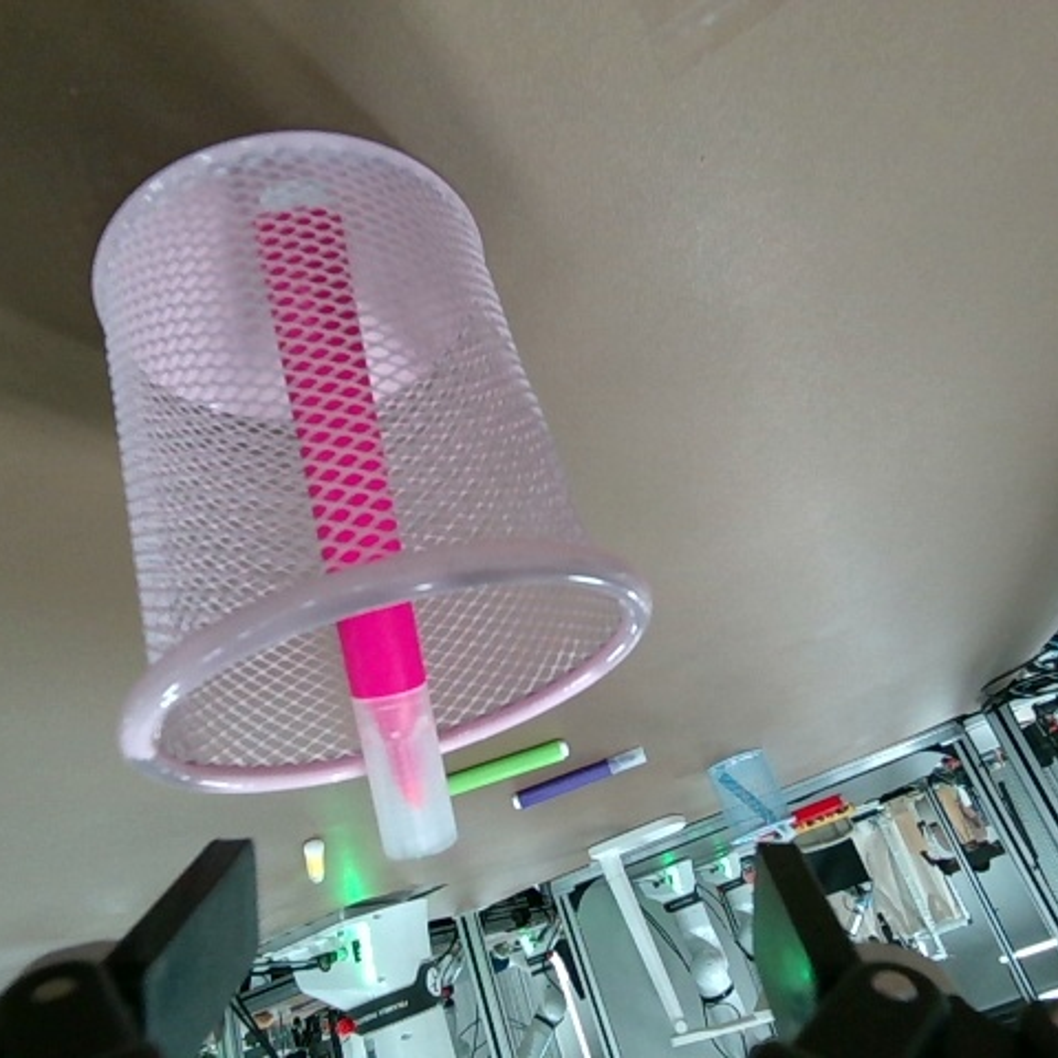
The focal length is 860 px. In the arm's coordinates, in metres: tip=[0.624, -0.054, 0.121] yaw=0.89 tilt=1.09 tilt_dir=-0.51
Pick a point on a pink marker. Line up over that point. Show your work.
Pink marker: pixel (303, 243)
Where the gripper would land: (431, 613)
Gap right in the image ~ 0.000 m
Gap up in the image ~ 0.068 m
Image right, in the arm's axes = (cos(yaw), sin(yaw)) = (cos(0.89), sin(0.89)) = (0.629, 0.777)
Image up, in the arm's axes = (-sin(yaw), cos(yaw)) = (-0.777, 0.629)
Move = gap right * image right + gap up * image up = 0.000 * (0.629, 0.777) + 0.068 * (-0.777, 0.629) = (-0.053, 0.043) m
Target = tip + move = (0.624, -0.054) + (-0.053, 0.043) = (0.571, -0.011) m
Distance to move = sqrt((-0.053)**2 + 0.043**2) = 0.068 m
Lined up to begin with (within 0.02 m)? 0.068 >= 0.02, so no
